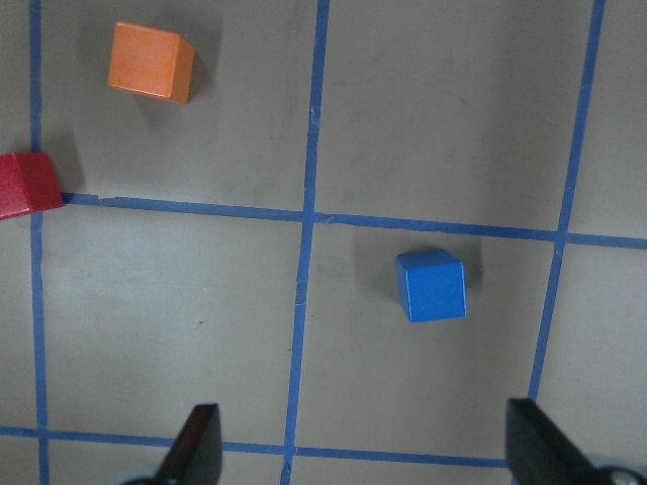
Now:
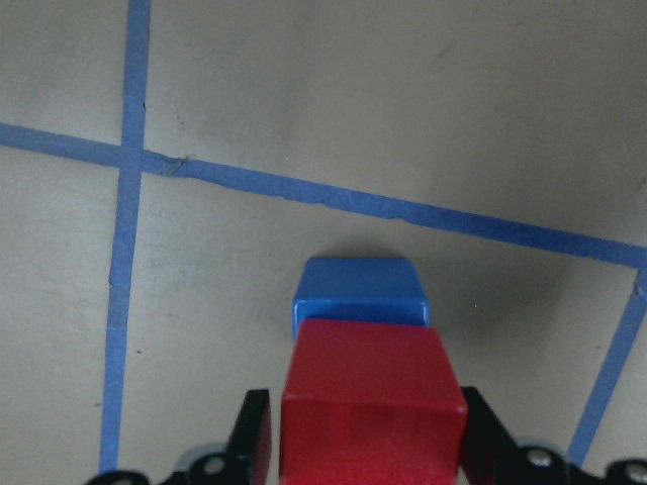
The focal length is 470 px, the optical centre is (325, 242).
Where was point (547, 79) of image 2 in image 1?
[498, 160]
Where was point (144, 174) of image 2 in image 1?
[314, 224]
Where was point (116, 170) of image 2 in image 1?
[301, 223]
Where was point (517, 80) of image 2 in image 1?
[485, 162]
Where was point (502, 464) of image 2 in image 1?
on the gripper
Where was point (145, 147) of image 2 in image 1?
[315, 210]
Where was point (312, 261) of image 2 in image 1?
[400, 256]
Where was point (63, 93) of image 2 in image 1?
[275, 189]
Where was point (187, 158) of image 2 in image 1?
[335, 213]
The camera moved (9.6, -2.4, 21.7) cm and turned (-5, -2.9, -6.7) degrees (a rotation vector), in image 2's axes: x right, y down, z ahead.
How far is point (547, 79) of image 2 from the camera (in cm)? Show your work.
Same point in image 1: (498, 160)
Lens distortion: small
Corrected for the turn = (498, 160) rotated by (5, 2.9, 6.7) degrees = (540, 138)
Disparity in y = 138 - 79 = 59 px
Pixels from centre = 138 - 242 = -104 px
Depth = (focal length * move down - pixels from centre * move ahead) / disparity = (470 * (-2.4) - (-104) * 21.7) / 59 = (-1128 - (-2256.8)) / 59 = 1128.8 / 59 = 19.1 cm
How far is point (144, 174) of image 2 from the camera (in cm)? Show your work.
Same point in image 1: (314, 224)
Lens distortion: small
Corrected for the turn = (314, 224) rotated by (5, 2.9, 6.7) degrees = (342, 183)
Disparity in x = 342 - 144 = 198 px
Pixels from centre = 342 - 325 = 17 px
Depth = (focal length * move right - pixels from centre * move ahead) / disparity = (470 * 9.6 - 17 * 21.7) / 198 = (4512 - 368.9) / 198 = 4143.1 / 198 = 20.9 cm
